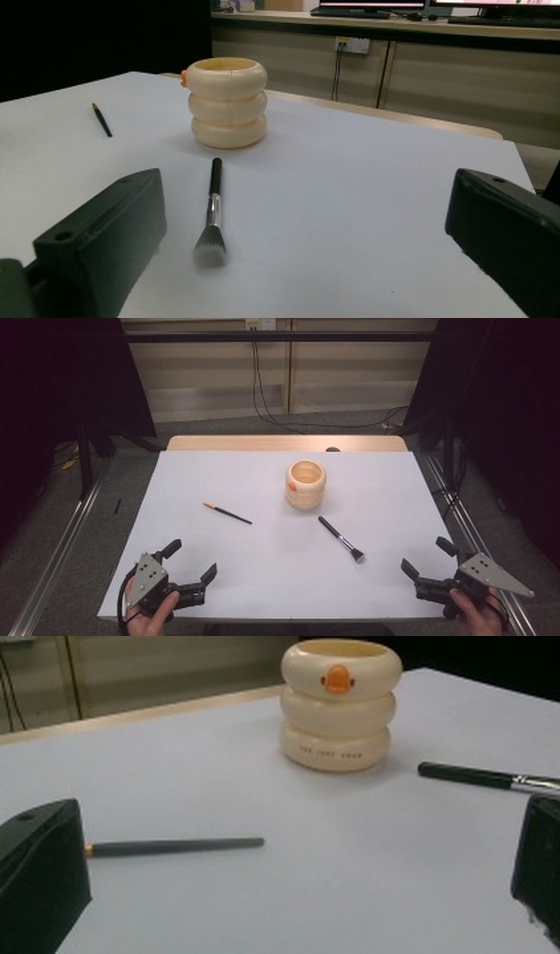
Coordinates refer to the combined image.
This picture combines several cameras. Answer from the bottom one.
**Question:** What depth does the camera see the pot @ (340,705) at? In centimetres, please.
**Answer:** roughly 36.5 cm

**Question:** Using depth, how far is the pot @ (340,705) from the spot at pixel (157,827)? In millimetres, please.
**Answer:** roughly 174 mm

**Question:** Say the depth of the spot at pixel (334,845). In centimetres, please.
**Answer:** roughly 30.1 cm

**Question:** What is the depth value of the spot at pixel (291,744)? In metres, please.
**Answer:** roughly 0.401 m

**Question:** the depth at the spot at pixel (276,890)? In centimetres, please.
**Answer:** roughly 26.1 cm

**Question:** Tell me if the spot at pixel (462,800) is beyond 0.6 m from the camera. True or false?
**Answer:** false

